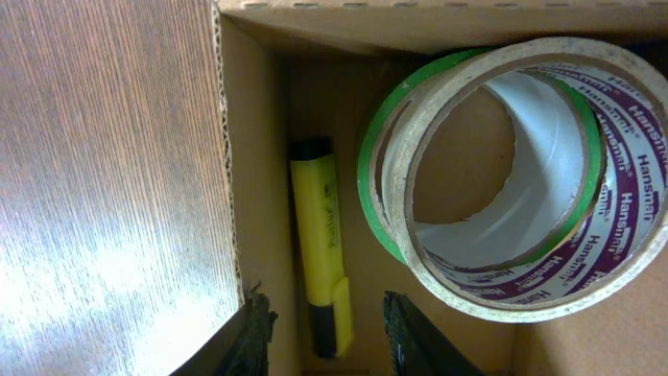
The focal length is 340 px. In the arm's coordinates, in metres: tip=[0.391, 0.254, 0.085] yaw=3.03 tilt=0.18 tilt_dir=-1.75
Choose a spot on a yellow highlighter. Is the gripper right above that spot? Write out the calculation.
Yellow highlighter: pixel (320, 240)
Where the gripper would land: (329, 217)
Offset right in the image ≈ -0.004 m
Offset up in the image ≈ -0.011 m
Image right, in the arm's axes = (cos(yaw), sin(yaw)) = (cos(3.03), sin(3.03)) = (-0.994, 0.111)
Image up, in the arm's axes = (-sin(yaw), cos(yaw)) = (-0.111, -0.994)
Move = offset right * image right + offset up * image up = -0.004 * (-0.994, 0.111) + (-0.011) * (-0.111, -0.994) = (0.005, 0.010) m
Goal = tip + move = (0.391, 0.254) + (0.005, 0.010) = (0.396, 0.264) m
Length of the move = sqrt(0.005^2 + 0.010^2) = 0.011 m
Lined up (within 0.02 m)? 0.011 < 0.02, so yes
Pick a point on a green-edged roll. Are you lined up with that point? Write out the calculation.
Green-edged roll: pixel (367, 179)
Where the gripper would land: (329, 217)
Offset right in the image ≈ 0.016 m
Offset up in the image ≈ 0.026 m
Image right, in the arm's axes = (cos(yaw), sin(yaw)) = (cos(3.03), sin(3.03)) = (-0.994, 0.111)
Image up, in the arm's axes = (-sin(yaw), cos(yaw)) = (-0.111, -0.994)
Move = offset right * image right + offset up * image up = 0.016 * (-0.994, 0.111) + 0.026 * (-0.111, -0.994) = (-0.019, -0.024) m
Goal = tip + move = (0.391, 0.254) + (-0.019, -0.024) = (0.372, 0.230) m
Length of the move = sqrt((-0.019)^2 + (-0.024)^2) = 0.031 m
Lined up (within 0.02 m)? 0.031 >= 0.02, so no
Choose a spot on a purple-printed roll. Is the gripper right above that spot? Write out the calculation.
Purple-printed roll: pixel (626, 179)
Where the gripper would land: (329, 217)
Offset right in the image ≈ 0.103 m
Offset up in the image ≈ 0.033 m
Image right, in the arm's axes = (cos(yaw), sin(yaw)) = (cos(3.03), sin(3.03)) = (-0.994, 0.111)
Image up, in the arm's axes = (-sin(yaw), cos(yaw)) = (-0.111, -0.994)
Move = offset right * image right + offset up * image up = 0.103 * (-0.994, 0.111) + 0.033 * (-0.111, -0.994) = (-0.106, -0.021) m
Goal = tip + move = (0.391, 0.254) + (-0.106, -0.021) = (0.285, 0.233) m
Length of the move = sqrt((-0.106)^2 + (-0.021)^2) = 0.108 m
Lined up (within 0.02 m)? 0.108 >= 0.02, so no
